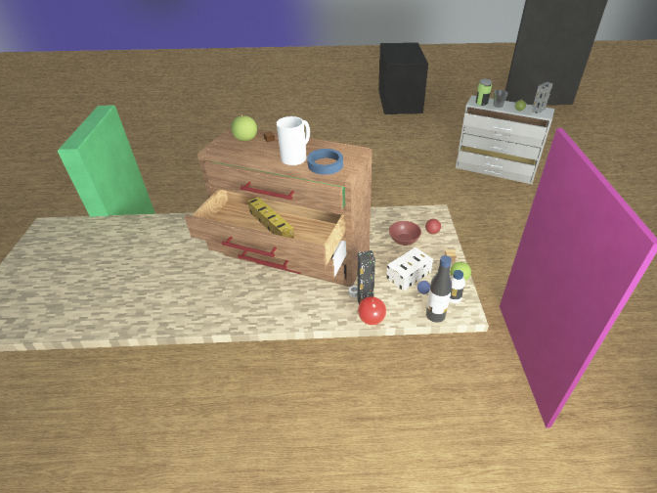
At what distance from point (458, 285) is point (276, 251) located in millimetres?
547

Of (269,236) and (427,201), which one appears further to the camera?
(427,201)

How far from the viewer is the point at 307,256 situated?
1194mm

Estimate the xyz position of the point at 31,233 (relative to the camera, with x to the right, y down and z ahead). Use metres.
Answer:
(-1.093, -0.049, 1.711)

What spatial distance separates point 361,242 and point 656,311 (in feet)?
5.541

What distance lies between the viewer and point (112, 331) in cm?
134.5

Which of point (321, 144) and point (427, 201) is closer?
point (321, 144)

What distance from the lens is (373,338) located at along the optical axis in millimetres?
2065

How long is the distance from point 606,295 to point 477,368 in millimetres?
771

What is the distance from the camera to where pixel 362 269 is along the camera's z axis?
125.9 centimetres

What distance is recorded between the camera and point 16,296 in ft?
4.818

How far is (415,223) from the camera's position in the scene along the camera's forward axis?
5.233 ft

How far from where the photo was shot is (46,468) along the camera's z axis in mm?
1705

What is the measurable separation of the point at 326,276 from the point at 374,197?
1.695m

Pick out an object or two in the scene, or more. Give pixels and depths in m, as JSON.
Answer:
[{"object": "bottle", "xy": [457, 287], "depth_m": 1.316}, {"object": "box", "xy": [365, 275], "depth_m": 1.276}, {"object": "bowl", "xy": [405, 232], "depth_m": 1.615}]

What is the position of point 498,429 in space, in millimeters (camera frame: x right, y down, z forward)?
(666, 719, 1710)

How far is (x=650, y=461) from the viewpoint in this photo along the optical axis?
158.7 centimetres

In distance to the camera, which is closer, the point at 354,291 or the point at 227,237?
the point at 227,237
